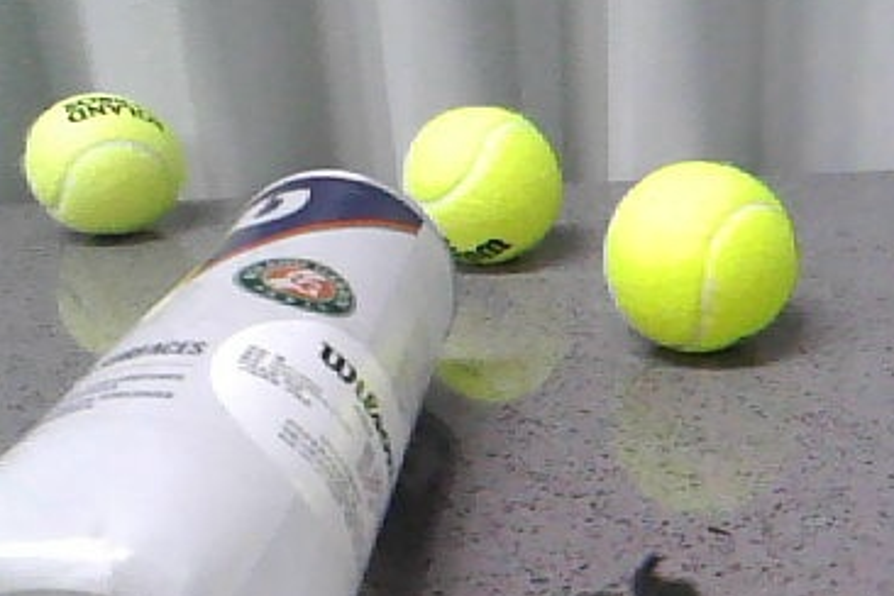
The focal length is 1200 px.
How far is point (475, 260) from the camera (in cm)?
51.2
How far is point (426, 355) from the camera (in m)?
0.33
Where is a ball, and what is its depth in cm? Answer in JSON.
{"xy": [702, 265], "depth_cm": 38.9}
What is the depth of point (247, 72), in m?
0.63
